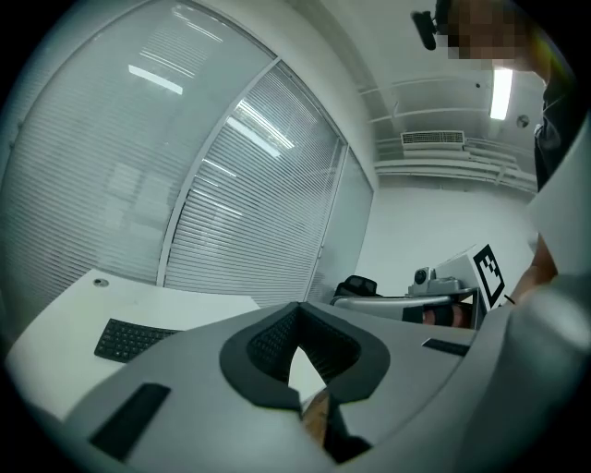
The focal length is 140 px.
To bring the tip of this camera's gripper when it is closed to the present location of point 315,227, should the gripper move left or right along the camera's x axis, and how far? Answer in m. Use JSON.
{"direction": "right", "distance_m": 0.150}

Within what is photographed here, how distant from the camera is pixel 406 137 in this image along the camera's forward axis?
1310 millimetres

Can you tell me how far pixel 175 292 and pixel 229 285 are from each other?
0.899ft

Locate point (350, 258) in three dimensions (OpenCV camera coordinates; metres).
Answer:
(0.691, 0.287, 1.698)

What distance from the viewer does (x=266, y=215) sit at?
2.633 feet

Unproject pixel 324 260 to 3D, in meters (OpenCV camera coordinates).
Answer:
(0.270, 0.241, 1.300)

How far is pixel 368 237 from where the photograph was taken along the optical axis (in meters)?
1.922

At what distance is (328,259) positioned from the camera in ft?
4.408

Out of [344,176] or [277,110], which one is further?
[344,176]

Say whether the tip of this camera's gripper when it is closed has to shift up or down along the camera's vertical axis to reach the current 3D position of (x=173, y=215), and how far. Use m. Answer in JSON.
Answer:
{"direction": "up", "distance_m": 0.137}

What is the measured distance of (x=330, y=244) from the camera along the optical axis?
1325 mm

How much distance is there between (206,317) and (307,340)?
520 mm

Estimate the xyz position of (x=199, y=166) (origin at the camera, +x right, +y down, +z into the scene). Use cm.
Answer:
(-43.2, -30.7, 50.8)

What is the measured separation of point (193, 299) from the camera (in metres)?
0.485

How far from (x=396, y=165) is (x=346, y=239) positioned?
1.384m

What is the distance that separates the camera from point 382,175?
2.074m

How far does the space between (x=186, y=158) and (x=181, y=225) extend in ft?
0.971

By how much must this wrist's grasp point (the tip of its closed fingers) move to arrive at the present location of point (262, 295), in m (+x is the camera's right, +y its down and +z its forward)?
(-0.227, 0.335, 0.745)

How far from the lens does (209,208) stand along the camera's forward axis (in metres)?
0.581

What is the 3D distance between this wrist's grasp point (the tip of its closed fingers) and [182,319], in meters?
0.506

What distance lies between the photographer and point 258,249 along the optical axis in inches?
31.33

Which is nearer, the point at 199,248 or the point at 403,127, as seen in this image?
the point at 199,248

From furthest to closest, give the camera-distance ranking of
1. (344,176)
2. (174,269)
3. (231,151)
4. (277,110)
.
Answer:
(344,176) > (277,110) > (231,151) > (174,269)

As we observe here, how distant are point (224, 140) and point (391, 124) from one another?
2.387 m

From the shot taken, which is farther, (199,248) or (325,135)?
(325,135)

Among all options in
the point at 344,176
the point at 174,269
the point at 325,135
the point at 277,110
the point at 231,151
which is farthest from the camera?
the point at 344,176

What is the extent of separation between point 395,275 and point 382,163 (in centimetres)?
161.8
